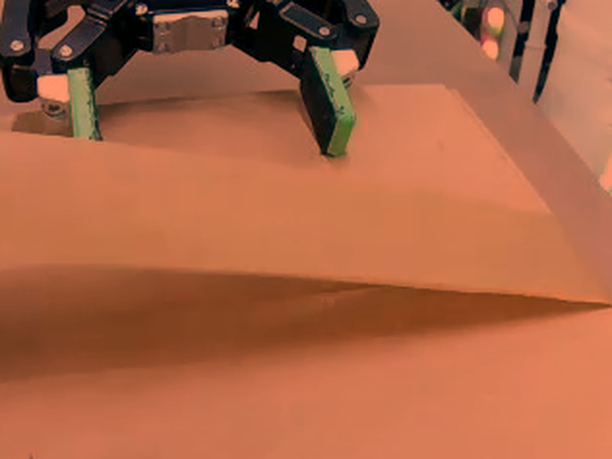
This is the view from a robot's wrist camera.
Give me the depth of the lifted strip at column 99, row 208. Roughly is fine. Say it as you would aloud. one hundred eighty-one millimetres
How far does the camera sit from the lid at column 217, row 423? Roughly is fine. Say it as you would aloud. one hundred fifty-nine millimetres
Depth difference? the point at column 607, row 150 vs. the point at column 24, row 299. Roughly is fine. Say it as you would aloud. four hundred fifty-eight millimetres
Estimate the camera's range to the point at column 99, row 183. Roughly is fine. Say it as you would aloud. one hundred eighty-seven millimetres
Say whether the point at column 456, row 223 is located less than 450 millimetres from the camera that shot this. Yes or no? yes
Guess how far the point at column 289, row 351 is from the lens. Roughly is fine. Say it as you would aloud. one hundred eighty-two millimetres
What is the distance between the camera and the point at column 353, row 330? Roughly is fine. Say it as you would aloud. one hundred ninety-eight millimetres
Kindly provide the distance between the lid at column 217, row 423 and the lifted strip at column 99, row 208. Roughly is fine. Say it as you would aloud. sixty-six millimetres
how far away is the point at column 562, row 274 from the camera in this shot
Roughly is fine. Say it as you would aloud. two hundred twenty-two millimetres
